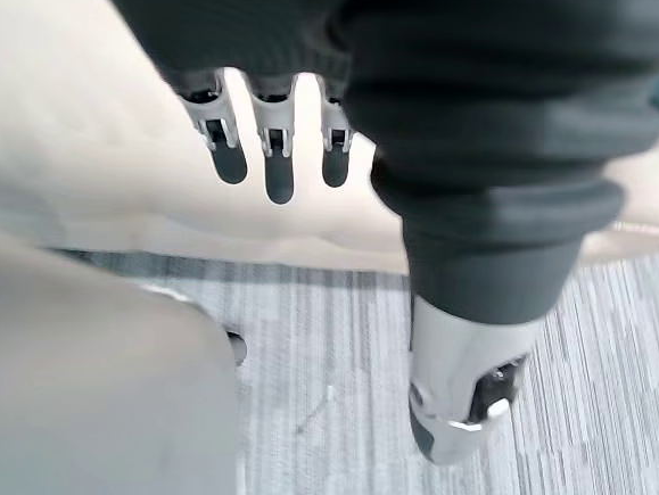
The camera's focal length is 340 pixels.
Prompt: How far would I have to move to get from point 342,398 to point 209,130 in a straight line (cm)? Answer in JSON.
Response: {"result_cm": 63.9}

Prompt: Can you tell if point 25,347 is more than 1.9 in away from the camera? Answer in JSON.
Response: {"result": true}

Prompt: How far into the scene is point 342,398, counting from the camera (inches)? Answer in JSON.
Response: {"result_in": 26.4}

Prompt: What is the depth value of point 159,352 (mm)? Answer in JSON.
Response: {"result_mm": 144}

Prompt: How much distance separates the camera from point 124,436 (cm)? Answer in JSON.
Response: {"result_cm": 11.5}

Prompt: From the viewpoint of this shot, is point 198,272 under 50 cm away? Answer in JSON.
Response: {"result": false}

